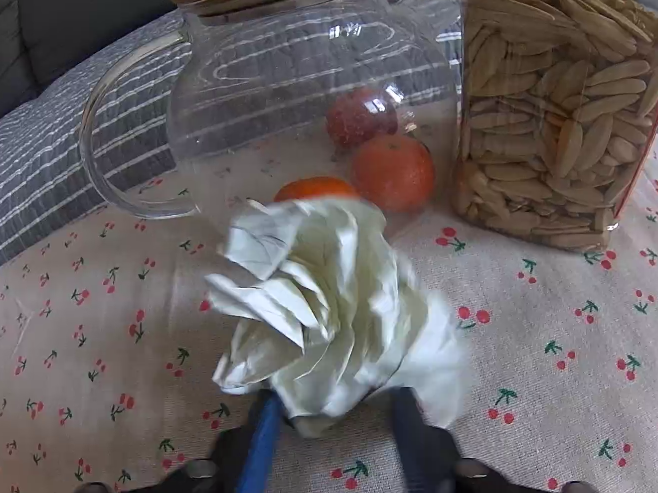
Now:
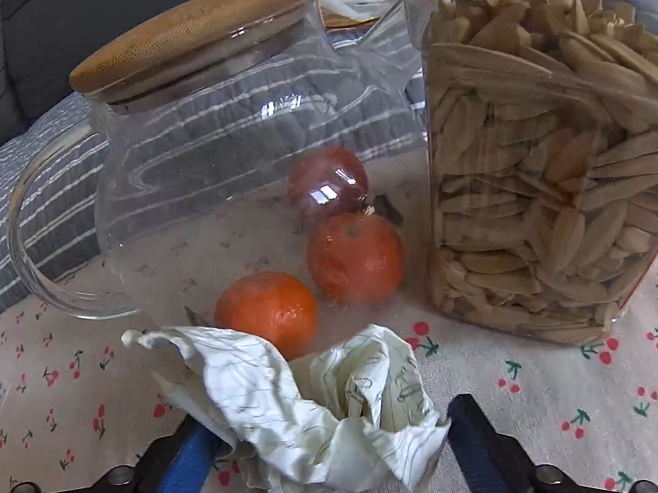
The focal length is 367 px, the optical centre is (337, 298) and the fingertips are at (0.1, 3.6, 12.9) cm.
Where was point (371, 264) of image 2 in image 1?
[410, 174]
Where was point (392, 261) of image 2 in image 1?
[426, 175]
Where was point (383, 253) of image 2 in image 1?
[420, 166]
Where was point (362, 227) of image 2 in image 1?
[402, 144]
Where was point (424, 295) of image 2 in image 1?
[450, 208]
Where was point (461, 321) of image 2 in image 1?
[483, 227]
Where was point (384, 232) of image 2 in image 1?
[420, 150]
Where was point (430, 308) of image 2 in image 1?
[457, 218]
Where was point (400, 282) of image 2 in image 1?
[431, 196]
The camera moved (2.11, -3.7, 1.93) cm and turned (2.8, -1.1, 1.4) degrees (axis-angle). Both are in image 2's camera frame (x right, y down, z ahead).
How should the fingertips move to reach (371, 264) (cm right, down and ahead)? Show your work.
Same point in image 1: (410, 174)
Lens distortion: too large to triangulate
Depth ~ 13.8 cm
Right of the camera = (x - centre x) * depth / focal length = (371 - 337) * 13.8 / 367 = 1.3 cm
Down from the camera = (y - centre y) * depth / focal length = (264 - 298) * 13.8 / 367 = -1.3 cm
Offset = (right, down, depth) - fingertips = (1.3, -1.3, 13.8) - (0.1, 3.6, 12.9) = (1.2, -4.9, 0.9) cm
Would the fingertips close on that exact spot? no
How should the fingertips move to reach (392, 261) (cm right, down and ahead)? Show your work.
Same point in image 1: (426, 175)
Lens distortion: too large to triangulate
Depth ~ 14.1 cm
Right of the camera = (x - centre x) * depth / focal length = (392 - 337) * 14.1 / 367 = 2.1 cm
Down from the camera = (y - centre y) * depth / focal length = (261 - 298) * 14.1 / 367 = -1.4 cm
Offset = (right, down, depth) - fingertips = (2.1, -1.4, 14.1) - (0.1, 3.6, 12.9) = (2.0, -5.0, 1.2) cm
Would the fingertips close on that exact spot? no
